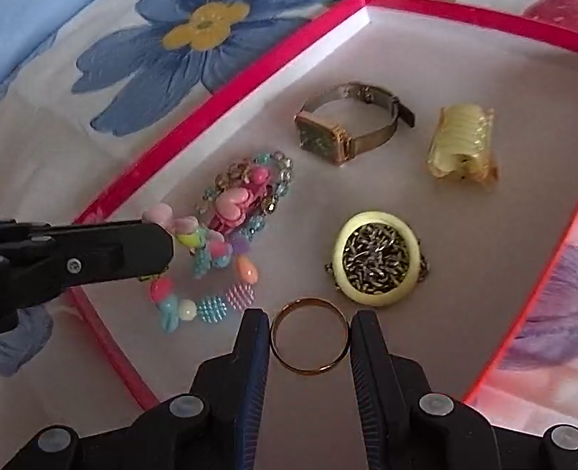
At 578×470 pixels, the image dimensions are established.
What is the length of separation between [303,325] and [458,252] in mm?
71

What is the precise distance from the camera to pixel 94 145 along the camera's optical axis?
307 millimetres

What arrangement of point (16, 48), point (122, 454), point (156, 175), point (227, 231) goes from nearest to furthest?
point (122, 454), point (227, 231), point (156, 175), point (16, 48)

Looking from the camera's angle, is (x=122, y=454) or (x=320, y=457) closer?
(x=122, y=454)

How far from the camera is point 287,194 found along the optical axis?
225 mm

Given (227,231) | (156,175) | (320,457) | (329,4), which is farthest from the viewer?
(329,4)

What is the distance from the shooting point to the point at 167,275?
0.211m

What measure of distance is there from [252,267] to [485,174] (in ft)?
0.366

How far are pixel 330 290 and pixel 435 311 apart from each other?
0.148 ft

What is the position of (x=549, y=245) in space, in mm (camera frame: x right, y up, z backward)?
(107, -6, -159)

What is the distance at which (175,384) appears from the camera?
179 mm

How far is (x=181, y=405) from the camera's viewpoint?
80 millimetres

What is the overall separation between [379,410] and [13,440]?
17.9 centimetres

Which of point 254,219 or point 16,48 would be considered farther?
point 16,48

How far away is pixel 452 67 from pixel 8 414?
0.312 metres

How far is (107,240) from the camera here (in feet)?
0.468

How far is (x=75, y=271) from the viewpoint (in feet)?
0.431

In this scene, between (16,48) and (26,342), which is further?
(16,48)

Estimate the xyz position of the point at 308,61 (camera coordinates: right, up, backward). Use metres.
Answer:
(0.013, 0.119, -0.288)

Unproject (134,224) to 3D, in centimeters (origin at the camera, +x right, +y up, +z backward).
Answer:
(-5.5, 0.3, -15.1)

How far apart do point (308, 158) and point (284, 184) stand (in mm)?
22

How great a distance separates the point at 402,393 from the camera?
85mm

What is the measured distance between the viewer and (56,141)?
0.328m
